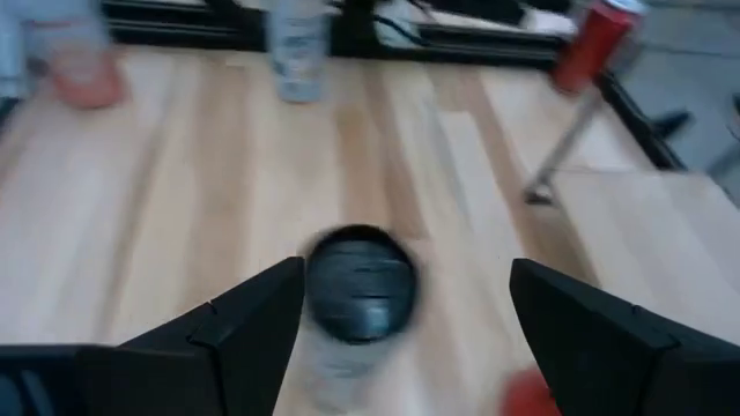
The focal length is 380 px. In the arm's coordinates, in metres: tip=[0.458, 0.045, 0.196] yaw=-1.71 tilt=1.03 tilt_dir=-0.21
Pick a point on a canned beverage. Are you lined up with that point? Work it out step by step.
Canned beverage: at (361, 269)
Going straight down, the gripper lands at: (387, 330)
Offset right in the image ≈ -0.010 m
Offset up in the image ≈ 0.024 m
Image right, in the arm's axes = (cos(yaw), sin(yaw)) = (cos(-1.71), sin(-1.71)) = (-0.139, -0.990)
Image up, in the arm's axes = (-sin(yaw), cos(yaw)) = (0.990, -0.139)
Move = offset right × image right + offset up × image up = -0.010 × (-0.139, -0.990) + 0.024 × (0.990, -0.139) = (0.025, 0.007) m
Goal = tip + move = (0.458, 0.045) + (0.025, 0.007) = (0.483, 0.052) m
Length of the move = √(0.025² + 0.007²) = 0.026 m
Lined up (within 0.02 m)? 0.026 ≥ 0.02, so no
